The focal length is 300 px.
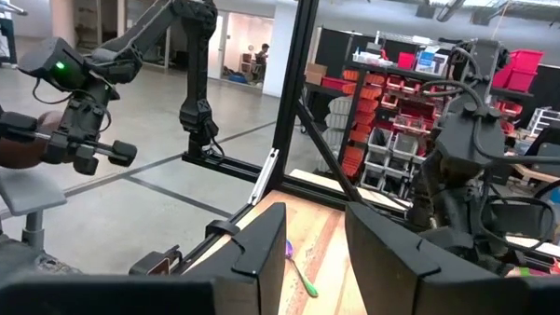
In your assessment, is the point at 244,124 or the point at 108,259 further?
the point at 244,124

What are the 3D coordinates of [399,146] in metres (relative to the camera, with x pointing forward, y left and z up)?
(2.209, -0.881, 0.079)

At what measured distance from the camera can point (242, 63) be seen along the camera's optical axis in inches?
205.23

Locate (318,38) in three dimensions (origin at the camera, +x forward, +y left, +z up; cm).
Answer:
(367.0, -46.6, 144.6)

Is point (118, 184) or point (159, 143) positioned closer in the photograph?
point (118, 184)

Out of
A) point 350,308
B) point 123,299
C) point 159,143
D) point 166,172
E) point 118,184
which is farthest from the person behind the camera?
point 159,143

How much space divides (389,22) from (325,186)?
431.6 cm

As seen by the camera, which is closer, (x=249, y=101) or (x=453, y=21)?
(x=453, y=21)

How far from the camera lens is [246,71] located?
17.105 feet

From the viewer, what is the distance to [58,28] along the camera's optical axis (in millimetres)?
4618

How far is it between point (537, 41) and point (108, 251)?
16.754 ft

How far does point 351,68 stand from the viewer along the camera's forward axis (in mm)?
2545

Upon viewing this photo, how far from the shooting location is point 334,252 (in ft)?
1.83

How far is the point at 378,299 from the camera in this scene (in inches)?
3.00

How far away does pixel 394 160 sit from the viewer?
2.21 m

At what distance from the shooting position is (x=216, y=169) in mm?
807

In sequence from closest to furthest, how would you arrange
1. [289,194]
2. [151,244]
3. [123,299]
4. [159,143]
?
1. [123,299]
2. [289,194]
3. [151,244]
4. [159,143]

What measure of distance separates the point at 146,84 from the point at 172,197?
13.189 feet

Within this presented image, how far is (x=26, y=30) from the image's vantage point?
442.0 cm

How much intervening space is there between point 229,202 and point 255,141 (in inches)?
56.46

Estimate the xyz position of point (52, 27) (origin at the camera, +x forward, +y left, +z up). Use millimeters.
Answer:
(4578, 3422, 1956)

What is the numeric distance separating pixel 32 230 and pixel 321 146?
742mm

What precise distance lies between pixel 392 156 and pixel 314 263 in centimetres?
187.5
